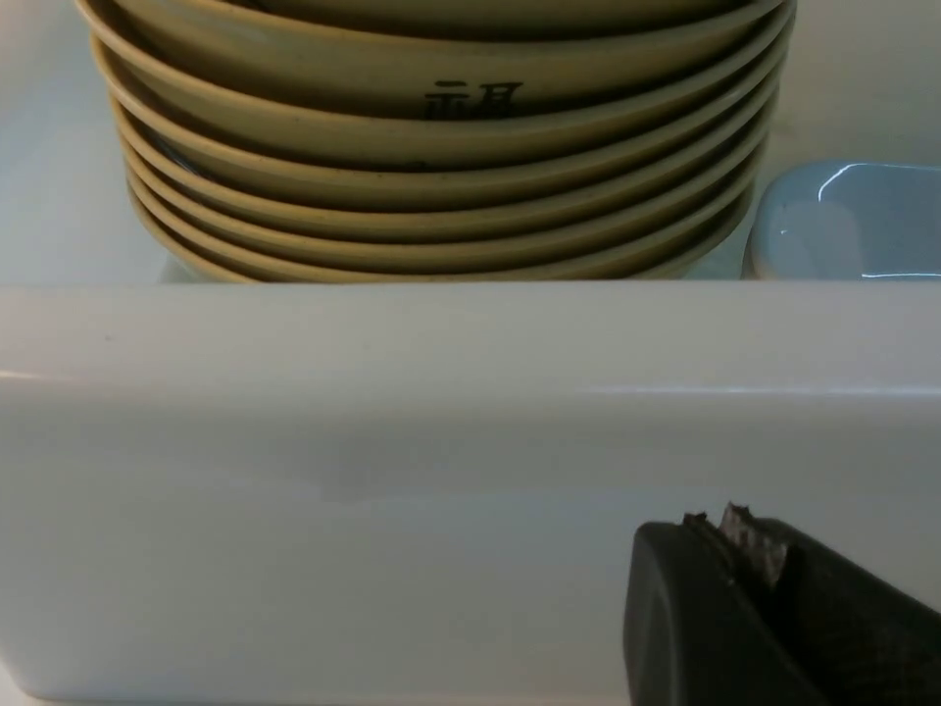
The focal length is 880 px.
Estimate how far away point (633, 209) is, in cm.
22.2
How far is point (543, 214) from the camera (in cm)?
21.2
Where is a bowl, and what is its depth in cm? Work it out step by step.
Location: (298, 62)
Endpoints: (167, 60), (715, 60)
Apparent span = 715 - 167 = 548 px
Actual span ≈ 12.8 cm
Distance = focal length · actual span / apparent span = 880 · 12.8 / 548 = 20.6 cm
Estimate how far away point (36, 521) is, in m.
0.170
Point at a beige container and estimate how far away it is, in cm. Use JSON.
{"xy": [272, 128], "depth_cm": 20.4}
